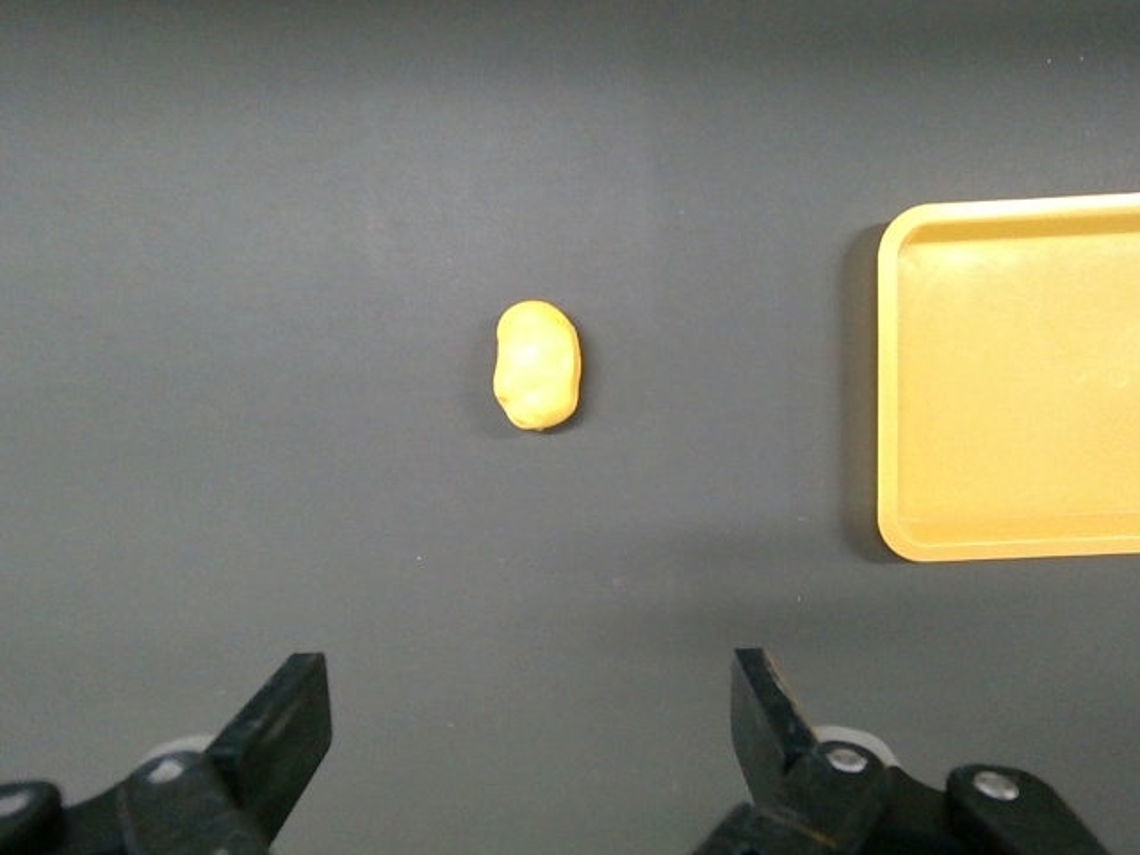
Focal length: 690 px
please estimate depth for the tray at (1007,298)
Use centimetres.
51.8

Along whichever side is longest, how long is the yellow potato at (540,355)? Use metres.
0.094

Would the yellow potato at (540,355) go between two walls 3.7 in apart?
yes

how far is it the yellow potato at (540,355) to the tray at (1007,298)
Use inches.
14.0

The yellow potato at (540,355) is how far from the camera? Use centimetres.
49.4

